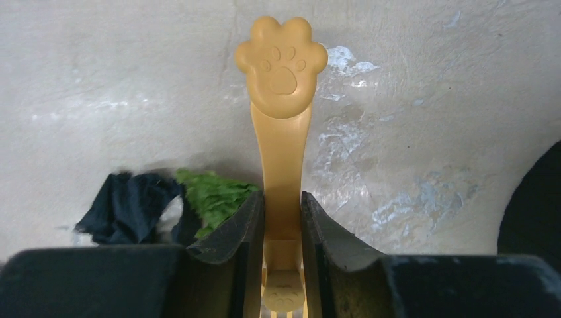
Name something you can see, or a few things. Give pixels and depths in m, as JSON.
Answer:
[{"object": "dustpan handle", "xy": [281, 99], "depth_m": 0.122}]

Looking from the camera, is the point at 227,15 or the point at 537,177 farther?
the point at 537,177

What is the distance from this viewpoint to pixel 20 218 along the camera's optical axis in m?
0.192

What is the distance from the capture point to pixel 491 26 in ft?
0.584

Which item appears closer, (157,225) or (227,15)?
(227,15)

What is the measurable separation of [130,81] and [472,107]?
221 mm

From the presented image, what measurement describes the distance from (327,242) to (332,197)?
0.121 m

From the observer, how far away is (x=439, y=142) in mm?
196

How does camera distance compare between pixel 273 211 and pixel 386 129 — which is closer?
pixel 273 211

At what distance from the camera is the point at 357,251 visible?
0.249ft

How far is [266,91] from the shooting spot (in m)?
0.120

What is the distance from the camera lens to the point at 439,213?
0.690ft

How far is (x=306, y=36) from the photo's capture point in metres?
0.119

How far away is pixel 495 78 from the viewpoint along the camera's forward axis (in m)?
0.187

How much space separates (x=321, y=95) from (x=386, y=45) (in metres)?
0.050

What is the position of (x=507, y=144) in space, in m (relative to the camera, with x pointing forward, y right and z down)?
(0.199, 0.156, -0.013)

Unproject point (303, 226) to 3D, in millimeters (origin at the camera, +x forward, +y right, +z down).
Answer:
(107, 6, 24)
